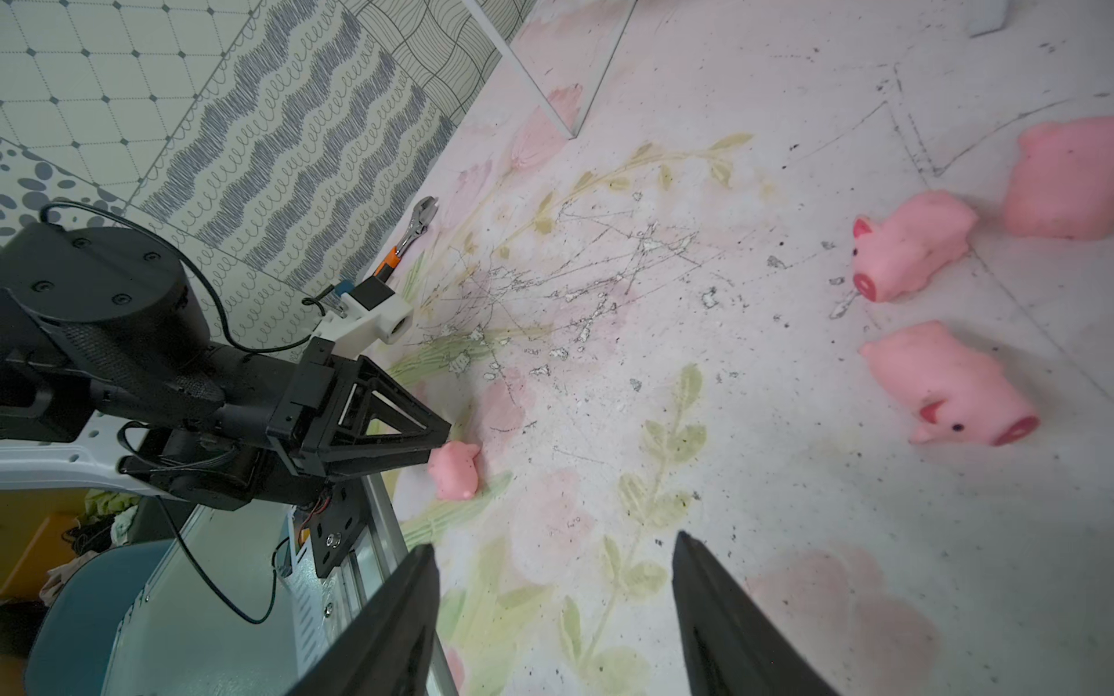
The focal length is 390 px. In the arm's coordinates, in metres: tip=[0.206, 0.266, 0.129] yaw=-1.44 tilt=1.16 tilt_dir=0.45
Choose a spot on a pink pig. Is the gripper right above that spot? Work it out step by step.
Pink pig: pixel (941, 378)
Where the gripper would land: (707, 590)
Error right in the picture ≈ 0.102 m
Error up in the picture ≈ 0.055 m
Picture right, in the arm's axes = (cos(yaw), sin(yaw)) = (cos(-1.44), sin(-1.44)) = (0.130, -0.991)
Picture up, in the arm's axes = (-sin(yaw), cos(yaw)) = (0.991, 0.130)
Move = error right × picture right + error up × picture up = 0.102 × (0.130, -0.991) + 0.055 × (0.991, 0.130) = (0.068, -0.094) m
Target = tip + move = (0.206, 0.266) + (0.068, -0.094) = (0.274, 0.172) m
Distance to move = √(0.068² + (-0.094)²) = 0.116 m
Lined up (within 0.02 m)? 0.116 ≥ 0.02, so no
